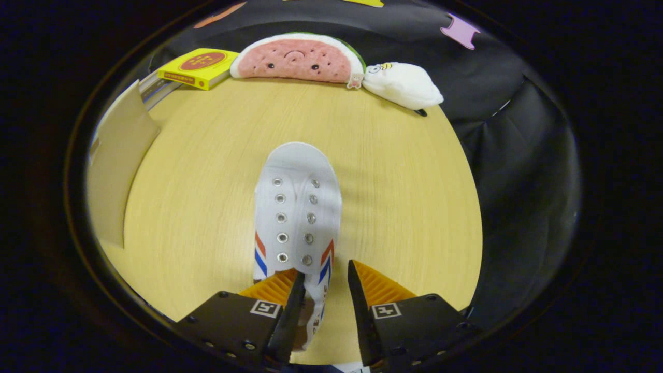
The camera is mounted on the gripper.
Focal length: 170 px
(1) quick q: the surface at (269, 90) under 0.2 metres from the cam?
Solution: no
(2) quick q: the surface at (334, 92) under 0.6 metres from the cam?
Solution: yes
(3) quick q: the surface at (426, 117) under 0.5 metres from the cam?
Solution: yes
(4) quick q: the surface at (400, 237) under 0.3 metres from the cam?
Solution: yes
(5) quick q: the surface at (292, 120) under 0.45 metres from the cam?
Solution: yes
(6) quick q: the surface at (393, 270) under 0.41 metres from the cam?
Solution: yes
